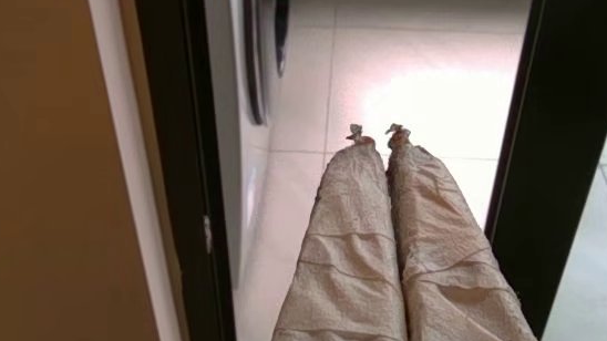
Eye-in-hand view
Straight-line distance, point x=536, y=175 to the door stile at x=586, y=39: 13.6cm.
Comparing point x=47, y=80 and point x=536, y=175, the smaller distance from the camera belongs to point x=47, y=80.
The distance of point x=47, y=80 from point x=264, y=281 is about 78.7cm.
Measured from the camera, the door stile at x=586, y=39 is 55.7cm away.
The camera's distance to point x=80, y=168 comes out to 56.1cm.
The camera is separated from point x=135, y=311 by 67.4cm.
The scene depth at point x=60, y=60 is 49.7cm.
